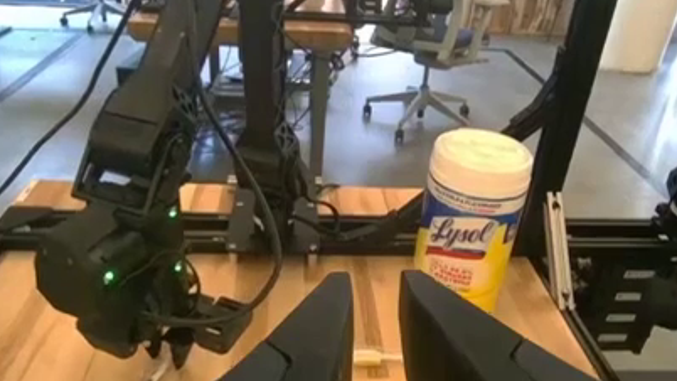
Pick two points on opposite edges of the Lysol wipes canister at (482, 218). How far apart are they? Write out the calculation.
Physical size ≈ 9.9 cm
Opposite edges: (424, 204), (516, 227)
Size in the image = sqrt((516 - 424)^2 + (227 - 204)^2) = 95 px
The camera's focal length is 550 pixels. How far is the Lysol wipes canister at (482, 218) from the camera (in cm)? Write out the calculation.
Depth = focal length * physical size / size in the image = 550 * 9.9 / 95 = 57.3 cm
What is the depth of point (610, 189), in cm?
275.2
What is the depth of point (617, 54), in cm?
442.7
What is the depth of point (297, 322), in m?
0.08
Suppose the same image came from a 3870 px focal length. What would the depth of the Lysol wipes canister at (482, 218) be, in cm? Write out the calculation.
Depth = focal length * physical size / size in the image = 3870 * 9.9 / 95 = 403.3 cm
